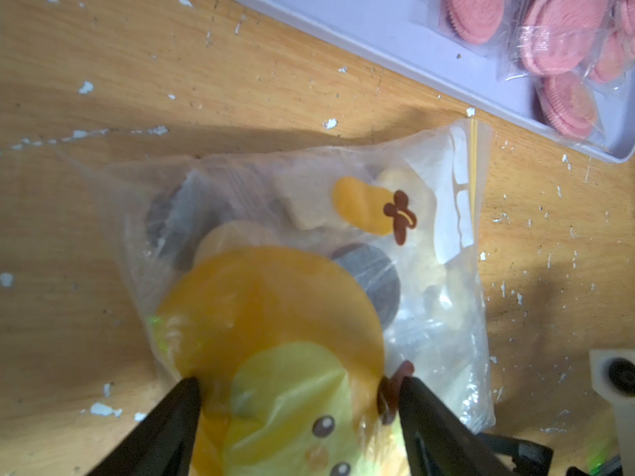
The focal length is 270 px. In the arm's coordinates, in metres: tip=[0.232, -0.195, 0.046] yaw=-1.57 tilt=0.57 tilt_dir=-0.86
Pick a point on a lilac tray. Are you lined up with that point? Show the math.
Lilac tray: pixel (373, 28)
Where the gripper would land: (294, 391)
Gap right in the image: about 0.058 m
Gap up in the image: about 0.143 m
Image right, in the arm's axes = (cos(yaw), sin(yaw)) = (cos(-1.57), sin(-1.57)) = (0.001, -1.000)
Image up, in the arm's axes = (-sin(yaw), cos(yaw)) = (1.000, 0.001)
Move = gap right * image right + gap up * image up = 0.058 * (0.001, -1.000) + 0.143 * (1.000, 0.001) = (0.143, -0.058) m
Target = tip + move = (0.232, -0.195) + (0.143, -0.058) = (0.375, -0.253) m
Distance to move = sqrt(0.143^2 + (-0.058)^2) = 0.154 m
Lined up (within 0.02 m)? 0.154 >= 0.02, so no
